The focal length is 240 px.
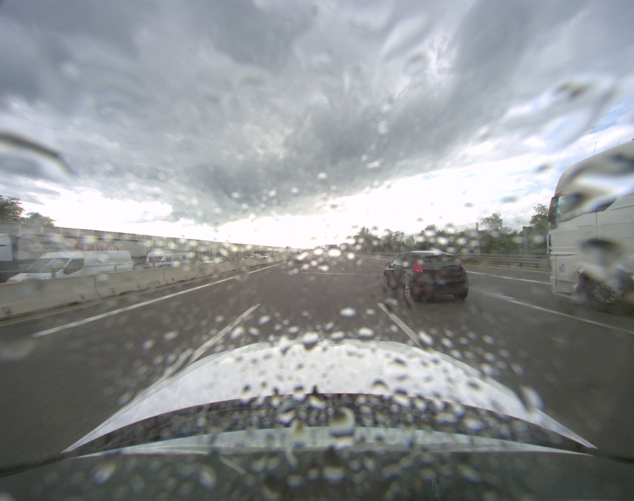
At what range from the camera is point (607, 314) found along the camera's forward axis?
5.13 m

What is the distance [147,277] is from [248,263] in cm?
1318

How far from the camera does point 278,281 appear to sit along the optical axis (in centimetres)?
1237

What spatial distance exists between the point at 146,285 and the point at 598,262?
14.2 metres

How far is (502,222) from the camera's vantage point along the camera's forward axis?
53805 mm

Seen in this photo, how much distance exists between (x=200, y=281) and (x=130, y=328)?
8169mm

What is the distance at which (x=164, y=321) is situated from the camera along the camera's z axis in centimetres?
543

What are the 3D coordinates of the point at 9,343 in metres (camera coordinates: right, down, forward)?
(-5.52, 1.65, 4.20)

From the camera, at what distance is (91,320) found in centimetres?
566

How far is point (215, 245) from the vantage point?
2933 inches

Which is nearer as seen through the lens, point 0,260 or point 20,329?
point 20,329

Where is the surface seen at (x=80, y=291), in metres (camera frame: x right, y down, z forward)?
(-7.29, 1.28, 7.19)

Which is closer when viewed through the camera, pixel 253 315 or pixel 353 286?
pixel 253 315

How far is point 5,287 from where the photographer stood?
5.55m

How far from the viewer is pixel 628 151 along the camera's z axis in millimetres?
4914

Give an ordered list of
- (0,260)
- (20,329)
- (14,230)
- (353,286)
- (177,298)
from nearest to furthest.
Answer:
(20,329)
(177,298)
(353,286)
(0,260)
(14,230)

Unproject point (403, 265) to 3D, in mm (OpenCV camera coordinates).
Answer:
(2673, 528, 7747)

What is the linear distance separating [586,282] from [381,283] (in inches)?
251

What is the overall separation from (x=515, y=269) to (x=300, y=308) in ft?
55.2

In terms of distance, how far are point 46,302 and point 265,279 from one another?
8.01m

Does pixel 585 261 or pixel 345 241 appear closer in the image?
pixel 585 261

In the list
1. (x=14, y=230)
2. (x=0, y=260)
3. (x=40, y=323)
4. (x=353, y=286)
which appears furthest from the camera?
(x=14, y=230)

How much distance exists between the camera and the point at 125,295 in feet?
28.2
